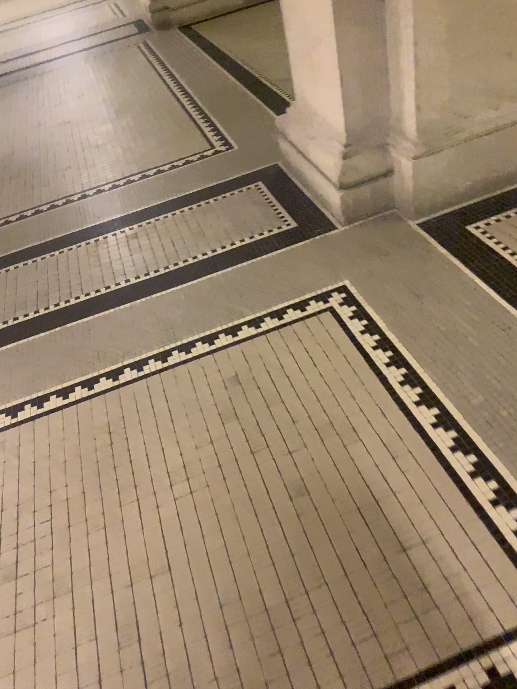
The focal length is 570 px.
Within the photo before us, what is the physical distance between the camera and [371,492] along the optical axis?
1314 millimetres

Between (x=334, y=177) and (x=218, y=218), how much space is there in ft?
1.76

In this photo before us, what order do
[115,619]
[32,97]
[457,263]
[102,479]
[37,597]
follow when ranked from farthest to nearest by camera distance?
[32,97] → [457,263] → [102,479] → [37,597] → [115,619]

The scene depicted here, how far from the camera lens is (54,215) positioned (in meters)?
2.85

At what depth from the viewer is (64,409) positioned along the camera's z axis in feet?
5.71

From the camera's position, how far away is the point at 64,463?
1.58m

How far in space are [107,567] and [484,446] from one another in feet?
2.99

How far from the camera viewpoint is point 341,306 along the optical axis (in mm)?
1830

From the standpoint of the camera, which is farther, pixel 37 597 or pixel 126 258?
pixel 126 258

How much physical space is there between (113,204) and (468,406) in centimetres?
202

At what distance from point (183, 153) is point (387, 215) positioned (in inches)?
55.4

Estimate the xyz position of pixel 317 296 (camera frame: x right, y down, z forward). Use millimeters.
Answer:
(201, -136, 1897)

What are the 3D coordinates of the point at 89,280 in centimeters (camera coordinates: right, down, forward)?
(-68, -23, 230)

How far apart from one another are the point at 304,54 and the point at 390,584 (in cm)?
184

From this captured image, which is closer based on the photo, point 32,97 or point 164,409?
point 164,409

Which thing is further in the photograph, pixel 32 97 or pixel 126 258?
pixel 32 97

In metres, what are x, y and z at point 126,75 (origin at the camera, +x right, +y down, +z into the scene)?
(-1.06, -2.13, 4.66)

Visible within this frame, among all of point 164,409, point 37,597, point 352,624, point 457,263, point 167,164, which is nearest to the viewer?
point 352,624

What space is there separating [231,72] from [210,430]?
10.7ft

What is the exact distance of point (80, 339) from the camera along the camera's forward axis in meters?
2.00

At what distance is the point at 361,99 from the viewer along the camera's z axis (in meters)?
2.00

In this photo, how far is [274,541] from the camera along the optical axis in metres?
1.27

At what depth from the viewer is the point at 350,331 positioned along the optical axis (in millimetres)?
1733
